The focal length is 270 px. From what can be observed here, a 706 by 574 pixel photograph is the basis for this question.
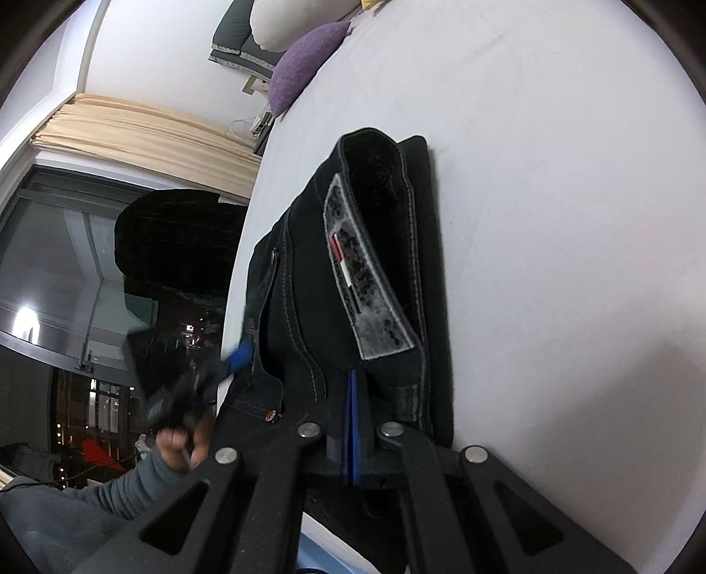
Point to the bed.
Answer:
(551, 176)

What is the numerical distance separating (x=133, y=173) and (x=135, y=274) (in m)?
0.839

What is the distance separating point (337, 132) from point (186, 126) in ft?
6.727

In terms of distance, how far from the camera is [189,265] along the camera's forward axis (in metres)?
1.214

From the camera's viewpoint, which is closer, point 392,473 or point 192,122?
point 392,473

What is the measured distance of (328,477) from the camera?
0.071 m

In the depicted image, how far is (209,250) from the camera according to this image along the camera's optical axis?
121.3 centimetres

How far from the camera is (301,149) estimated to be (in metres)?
0.439

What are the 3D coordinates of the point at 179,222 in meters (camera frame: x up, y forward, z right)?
(0.410, 1.142, -0.869)

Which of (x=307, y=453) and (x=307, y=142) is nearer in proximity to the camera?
(x=307, y=453)

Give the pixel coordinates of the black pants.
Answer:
[353, 274]

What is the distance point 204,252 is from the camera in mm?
1209

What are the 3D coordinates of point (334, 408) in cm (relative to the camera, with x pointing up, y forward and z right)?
(-4.0, 10.0, -0.7)

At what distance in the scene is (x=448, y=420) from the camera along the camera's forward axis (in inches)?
4.53

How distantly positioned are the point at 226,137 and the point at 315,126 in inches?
72.73

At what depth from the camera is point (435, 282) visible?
0.446 ft

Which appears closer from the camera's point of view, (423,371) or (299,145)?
(423,371)

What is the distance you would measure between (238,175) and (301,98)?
4.087ft

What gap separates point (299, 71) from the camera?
0.630 metres
